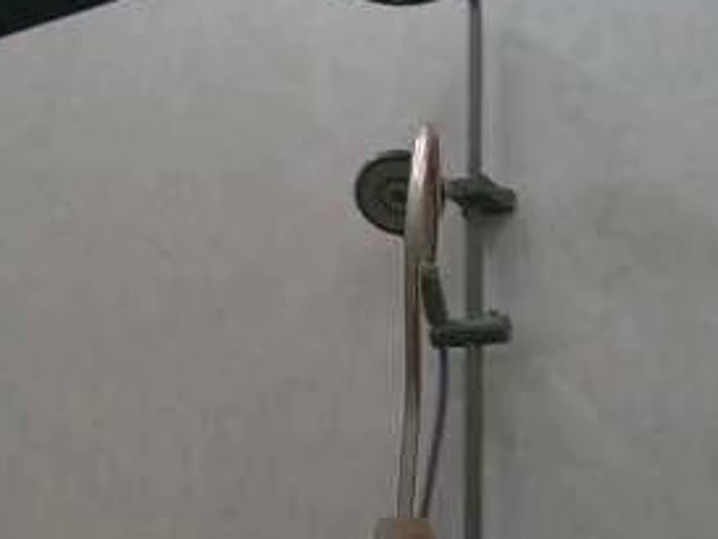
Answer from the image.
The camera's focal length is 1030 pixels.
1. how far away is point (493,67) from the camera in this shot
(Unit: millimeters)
1496
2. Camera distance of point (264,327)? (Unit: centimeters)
156.6
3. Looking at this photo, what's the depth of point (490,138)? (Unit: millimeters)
1468
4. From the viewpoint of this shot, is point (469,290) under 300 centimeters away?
Yes.
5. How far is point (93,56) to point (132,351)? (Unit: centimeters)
58.2
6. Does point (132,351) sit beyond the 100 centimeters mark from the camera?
Yes.
